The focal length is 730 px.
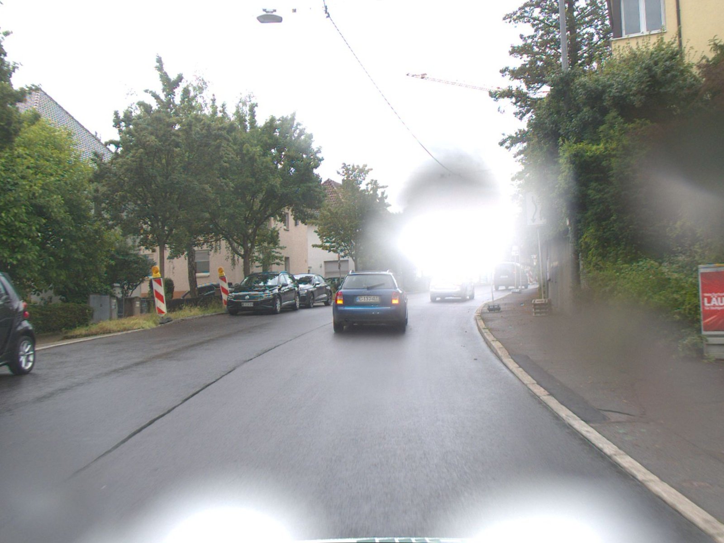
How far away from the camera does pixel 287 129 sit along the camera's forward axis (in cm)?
3388

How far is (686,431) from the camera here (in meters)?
6.53

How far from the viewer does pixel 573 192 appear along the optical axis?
15.3m

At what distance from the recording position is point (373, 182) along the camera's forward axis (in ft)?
156

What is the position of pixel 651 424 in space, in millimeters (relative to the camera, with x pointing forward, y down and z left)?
(6853, 1375, -2734)

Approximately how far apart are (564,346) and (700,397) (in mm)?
4515

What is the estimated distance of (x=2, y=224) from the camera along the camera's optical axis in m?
20.3

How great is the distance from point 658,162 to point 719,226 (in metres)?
1.56

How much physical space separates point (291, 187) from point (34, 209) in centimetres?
1216

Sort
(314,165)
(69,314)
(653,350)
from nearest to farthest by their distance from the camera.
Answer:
(653,350) < (69,314) < (314,165)

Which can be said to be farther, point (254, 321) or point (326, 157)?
point (326, 157)

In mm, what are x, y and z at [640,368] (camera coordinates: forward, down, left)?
(9936, 1260, -3820)

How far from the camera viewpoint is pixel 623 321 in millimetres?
11899

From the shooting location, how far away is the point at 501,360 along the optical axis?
38.6 feet

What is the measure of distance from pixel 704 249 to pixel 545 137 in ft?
21.4

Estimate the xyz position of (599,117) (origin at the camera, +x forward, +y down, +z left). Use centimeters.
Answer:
(1544, -311, -505)

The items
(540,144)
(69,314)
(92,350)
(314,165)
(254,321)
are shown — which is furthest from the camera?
(314,165)

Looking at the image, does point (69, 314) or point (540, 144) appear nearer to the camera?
point (540, 144)

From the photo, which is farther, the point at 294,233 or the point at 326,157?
the point at 294,233

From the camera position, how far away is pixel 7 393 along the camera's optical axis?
914cm

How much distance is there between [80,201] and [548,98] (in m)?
15.4

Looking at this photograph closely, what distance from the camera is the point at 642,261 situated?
13.4 meters

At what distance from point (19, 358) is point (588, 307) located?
10.9 m
